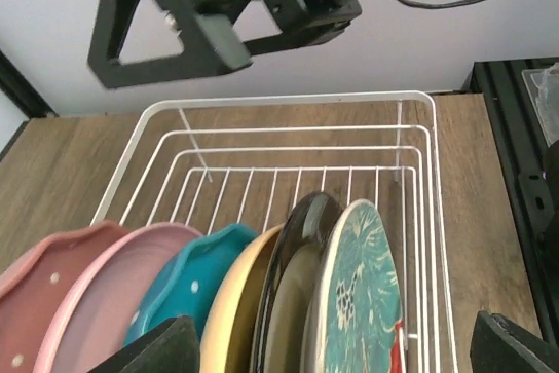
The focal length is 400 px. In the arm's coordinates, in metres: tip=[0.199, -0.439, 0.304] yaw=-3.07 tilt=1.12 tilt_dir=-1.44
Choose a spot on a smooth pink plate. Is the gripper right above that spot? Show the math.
Smooth pink plate: at (89, 324)
Where the gripper would land: below the image
Gap right in the image ≈ -0.163 m
Gap up in the image ≈ 0.059 m
Image right, in the arm's axes = (cos(yaw), sin(yaw)) = (cos(-3.07), sin(-3.07)) = (-0.997, -0.072)
Image up, in the arm's axes = (-sin(yaw), cos(yaw)) = (0.072, -0.997)
Move = gap right × image right + gap up × image up = -0.163 × (-0.997, -0.072) + 0.059 × (0.072, -0.997) = (0.167, -0.047) m
Goal = tip + move = (0.199, -0.439) + (0.167, -0.047) = (0.366, -0.486) m
Distance to move = √(0.167² + (-0.047)²) = 0.173 m
Lined up (within 0.02 m)? 0.173 ≥ 0.02, so no
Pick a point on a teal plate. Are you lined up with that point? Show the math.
Teal plate: at (186, 287)
Where the gripper would land: below the image
Gap right in the image ≈ -0.106 m
Gap up in the image ≈ 0.078 m
Image right, in the arm's axes = (cos(yaw), sin(yaw)) = (cos(-3.07), sin(-3.07)) = (-0.997, -0.072)
Image up, in the arm's axes = (-sin(yaw), cos(yaw)) = (0.072, -0.997)
Move = gap right × image right + gap up × image up = -0.106 × (-0.997, -0.072) + 0.078 × (0.072, -0.997) = (0.111, -0.070) m
Goal = tip + move = (0.199, -0.439) + (0.111, -0.070) = (0.310, -0.509) m
Distance to move = √(0.111² + (-0.070)²) = 0.131 m
Lined up (within 0.02 m)? 0.131 ≥ 0.02, so no
